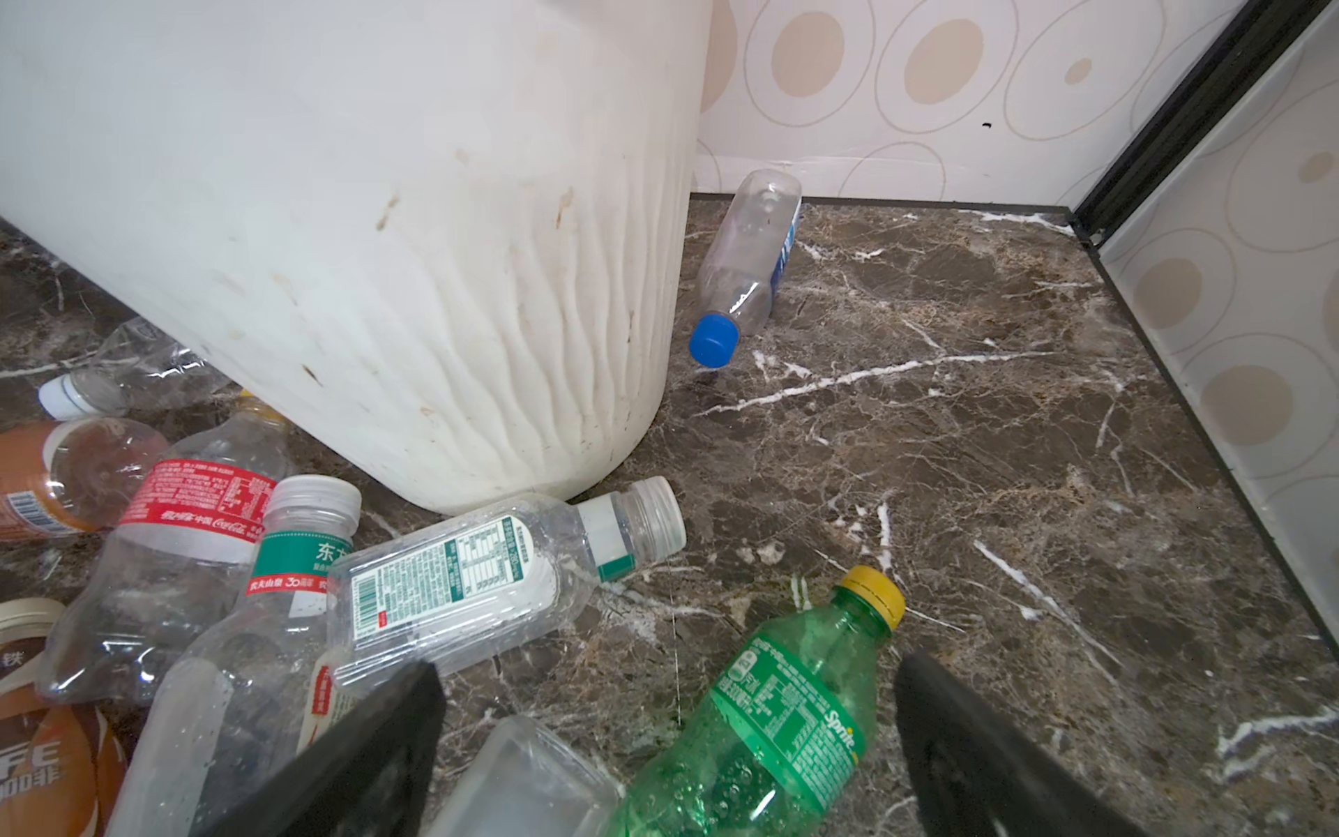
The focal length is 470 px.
Say whether the green bottle at pixel x=760, y=762 appears up or down from the blue-capped bottle at pixel x=746, y=259 in the image. Answer: Down
If the robot picked up the green bottle at pixel x=760, y=762 and carried it to the blue-capped bottle at pixel x=746, y=259, would that object end up farther from the camera or closer to it than where it started? Answer: Farther
Quick check: is the blue-capped bottle at pixel x=746, y=259 more than 70 millimetres wide? Answer: Nope
